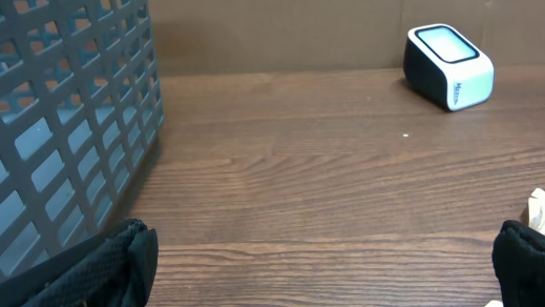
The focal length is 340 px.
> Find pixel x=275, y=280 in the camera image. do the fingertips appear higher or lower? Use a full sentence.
In the camera image, the fingertips appear higher than pixel x=275, y=280.
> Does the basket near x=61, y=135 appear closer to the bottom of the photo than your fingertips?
No.
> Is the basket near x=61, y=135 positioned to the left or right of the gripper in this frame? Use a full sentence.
To reach the basket near x=61, y=135, the hand has to go left.
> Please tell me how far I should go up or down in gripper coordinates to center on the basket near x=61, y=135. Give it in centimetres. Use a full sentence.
The TCP, moving up or down in the gripper's frame to center on the basket near x=61, y=135, needs to go 2.8 centimetres down.
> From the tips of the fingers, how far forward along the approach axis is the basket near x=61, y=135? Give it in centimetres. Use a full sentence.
The approach depth from the fingertips to the basket near x=61, y=135 is about 10.9 centimetres.
